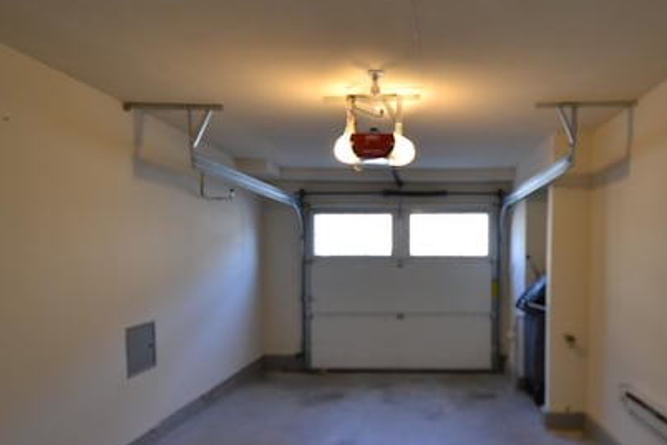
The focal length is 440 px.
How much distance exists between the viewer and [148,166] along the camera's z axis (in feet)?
10.8

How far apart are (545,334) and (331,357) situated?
2615mm

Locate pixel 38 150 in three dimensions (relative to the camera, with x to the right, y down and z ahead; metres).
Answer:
(-1.43, -0.36, 2.42)

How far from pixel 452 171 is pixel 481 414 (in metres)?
2.68

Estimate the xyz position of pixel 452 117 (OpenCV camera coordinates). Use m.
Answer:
(0.83, -0.72, 2.93)

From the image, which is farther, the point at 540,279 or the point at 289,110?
the point at 540,279

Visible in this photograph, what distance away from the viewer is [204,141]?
411 cm

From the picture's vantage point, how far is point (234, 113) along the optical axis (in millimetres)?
3136

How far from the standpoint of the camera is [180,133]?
3.66 meters

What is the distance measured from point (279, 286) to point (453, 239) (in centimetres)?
221

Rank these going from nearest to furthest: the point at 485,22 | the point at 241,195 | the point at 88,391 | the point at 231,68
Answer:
1. the point at 485,22
2. the point at 231,68
3. the point at 88,391
4. the point at 241,195

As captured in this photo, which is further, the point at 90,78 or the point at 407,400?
the point at 407,400

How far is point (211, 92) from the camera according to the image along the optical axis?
8.80 feet

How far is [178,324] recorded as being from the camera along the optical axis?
366 cm

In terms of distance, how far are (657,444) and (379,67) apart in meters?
2.49

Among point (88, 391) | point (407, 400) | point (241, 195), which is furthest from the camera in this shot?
point (241, 195)

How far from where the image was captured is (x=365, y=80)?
2301 mm

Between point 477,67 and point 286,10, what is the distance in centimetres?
94

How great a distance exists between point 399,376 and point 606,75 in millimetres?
3918

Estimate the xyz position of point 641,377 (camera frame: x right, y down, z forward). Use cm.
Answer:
(179, 90, 232)

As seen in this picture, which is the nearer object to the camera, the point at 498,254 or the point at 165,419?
the point at 165,419

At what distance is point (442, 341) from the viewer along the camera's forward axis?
16.7ft

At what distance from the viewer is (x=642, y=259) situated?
2.34 metres
